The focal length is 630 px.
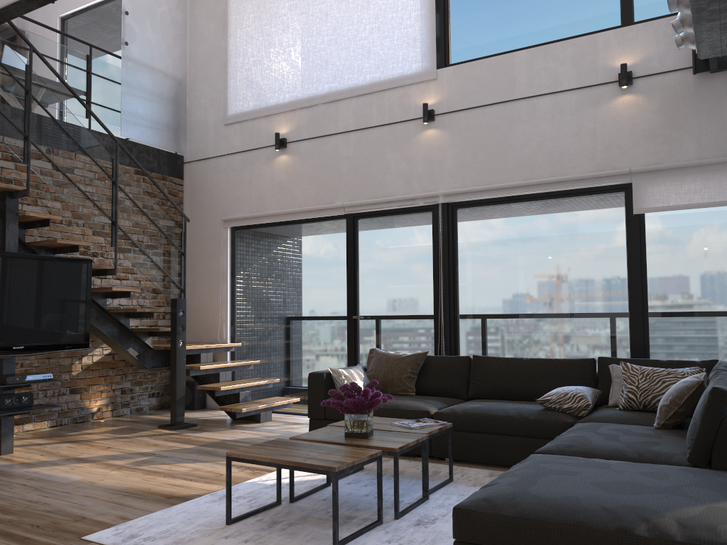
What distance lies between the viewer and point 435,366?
17.1 feet

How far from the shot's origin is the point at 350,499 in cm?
346

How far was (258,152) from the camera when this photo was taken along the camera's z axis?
6.90 meters

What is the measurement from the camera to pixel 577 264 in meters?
5.21

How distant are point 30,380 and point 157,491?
1.65 m

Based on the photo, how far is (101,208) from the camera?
17.5ft

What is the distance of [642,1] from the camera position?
503cm

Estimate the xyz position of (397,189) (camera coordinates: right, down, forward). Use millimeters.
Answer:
(328, -881, 6001)

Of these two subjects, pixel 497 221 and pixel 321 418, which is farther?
pixel 497 221

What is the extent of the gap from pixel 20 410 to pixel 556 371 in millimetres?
3965

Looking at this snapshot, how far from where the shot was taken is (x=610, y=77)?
507 cm

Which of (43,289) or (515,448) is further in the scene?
(43,289)

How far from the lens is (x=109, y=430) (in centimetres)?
575

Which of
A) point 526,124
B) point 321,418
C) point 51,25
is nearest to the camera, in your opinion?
point 321,418

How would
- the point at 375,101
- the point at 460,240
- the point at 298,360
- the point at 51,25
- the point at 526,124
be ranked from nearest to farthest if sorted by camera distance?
the point at 526,124
the point at 460,240
the point at 375,101
the point at 298,360
the point at 51,25

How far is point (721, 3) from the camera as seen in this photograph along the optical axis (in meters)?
2.97

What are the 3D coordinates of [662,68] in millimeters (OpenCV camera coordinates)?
(2315, -1654, 4871)

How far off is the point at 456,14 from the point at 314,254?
269 centimetres

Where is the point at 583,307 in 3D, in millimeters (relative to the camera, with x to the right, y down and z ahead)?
(1806, 209, 5174)

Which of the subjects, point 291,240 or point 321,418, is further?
point 291,240

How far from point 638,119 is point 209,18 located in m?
4.98

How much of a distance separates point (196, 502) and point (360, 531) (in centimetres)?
105

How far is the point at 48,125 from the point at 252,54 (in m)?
2.71
